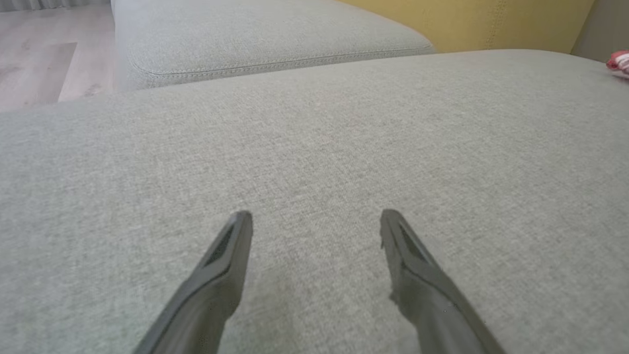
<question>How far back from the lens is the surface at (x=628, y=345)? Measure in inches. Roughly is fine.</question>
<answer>4 inches or so.</answer>
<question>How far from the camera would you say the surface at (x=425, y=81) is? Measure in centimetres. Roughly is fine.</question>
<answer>Estimated at 27 centimetres.</answer>
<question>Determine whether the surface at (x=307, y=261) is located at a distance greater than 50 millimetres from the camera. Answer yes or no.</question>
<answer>Yes.</answer>
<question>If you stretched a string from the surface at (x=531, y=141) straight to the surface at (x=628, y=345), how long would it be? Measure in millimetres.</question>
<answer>Just about 123 millimetres.</answer>
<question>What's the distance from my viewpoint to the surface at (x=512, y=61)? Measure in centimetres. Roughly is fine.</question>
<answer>Roughly 36 centimetres.</answer>
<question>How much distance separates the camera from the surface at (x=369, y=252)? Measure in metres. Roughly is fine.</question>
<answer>The depth is 0.12 metres.</answer>
